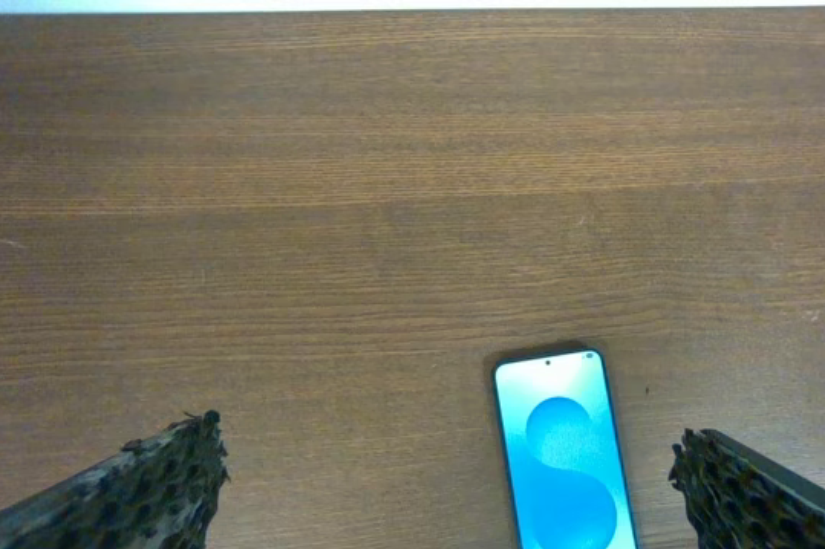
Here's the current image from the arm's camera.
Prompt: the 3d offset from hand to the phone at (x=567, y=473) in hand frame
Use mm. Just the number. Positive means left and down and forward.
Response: -69, 182, 160

